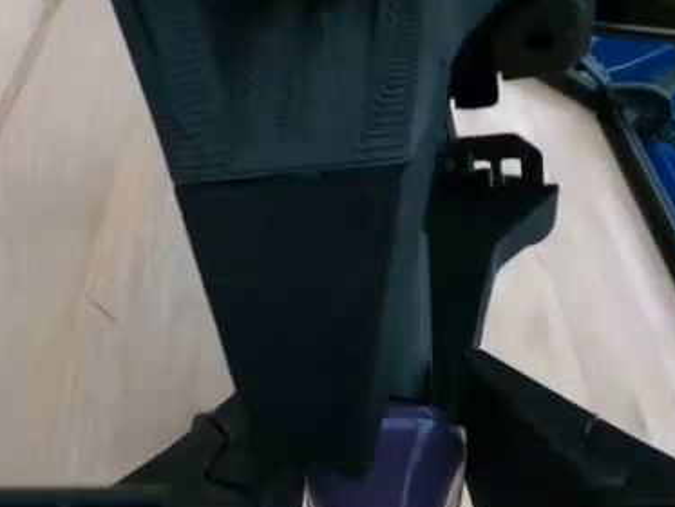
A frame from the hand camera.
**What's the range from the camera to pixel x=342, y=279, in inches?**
2.5

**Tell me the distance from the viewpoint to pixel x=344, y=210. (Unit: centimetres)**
6.2

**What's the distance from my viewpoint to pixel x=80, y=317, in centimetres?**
20.6

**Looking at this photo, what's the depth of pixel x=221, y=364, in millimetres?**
225

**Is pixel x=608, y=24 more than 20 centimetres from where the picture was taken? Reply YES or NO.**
NO

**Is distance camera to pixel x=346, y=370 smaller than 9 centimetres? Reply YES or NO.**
YES

